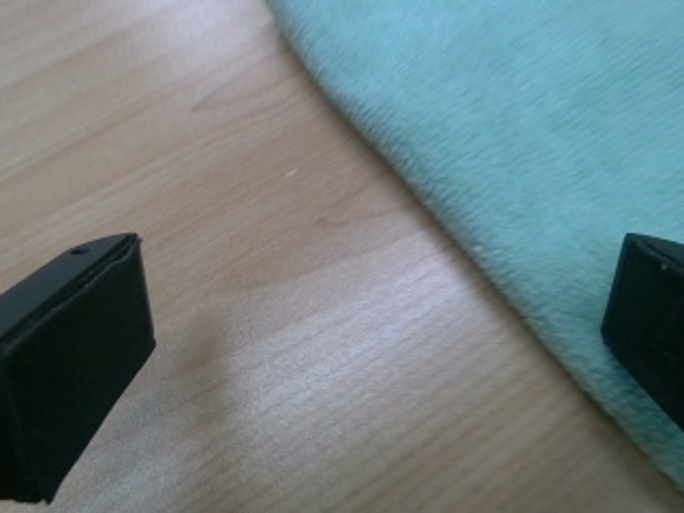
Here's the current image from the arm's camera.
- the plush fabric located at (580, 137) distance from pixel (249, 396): 3.5 inches
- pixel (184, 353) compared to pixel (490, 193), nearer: pixel (490, 193)
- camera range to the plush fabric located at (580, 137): 3.6 inches
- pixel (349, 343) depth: 4.3 inches
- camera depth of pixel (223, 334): 4.4 inches
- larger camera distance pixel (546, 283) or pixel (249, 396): pixel (249, 396)
